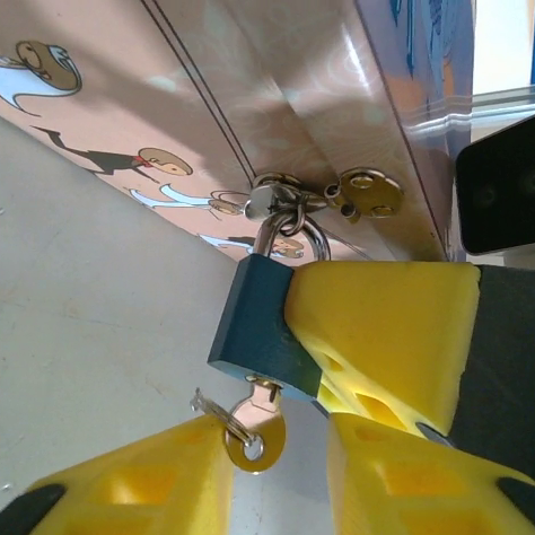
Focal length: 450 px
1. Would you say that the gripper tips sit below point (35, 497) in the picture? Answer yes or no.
No
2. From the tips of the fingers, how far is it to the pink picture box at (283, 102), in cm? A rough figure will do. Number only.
7
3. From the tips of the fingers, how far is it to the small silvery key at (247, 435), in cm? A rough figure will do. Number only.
1
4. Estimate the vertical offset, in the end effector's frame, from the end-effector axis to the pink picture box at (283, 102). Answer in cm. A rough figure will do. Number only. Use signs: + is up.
7
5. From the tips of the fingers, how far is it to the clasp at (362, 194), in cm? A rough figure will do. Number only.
5
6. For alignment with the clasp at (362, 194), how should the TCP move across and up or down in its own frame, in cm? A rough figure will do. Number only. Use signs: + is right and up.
[2, 4]
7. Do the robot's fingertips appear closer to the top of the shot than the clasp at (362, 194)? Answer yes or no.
No
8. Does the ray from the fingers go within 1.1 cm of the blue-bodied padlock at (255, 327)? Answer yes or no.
No
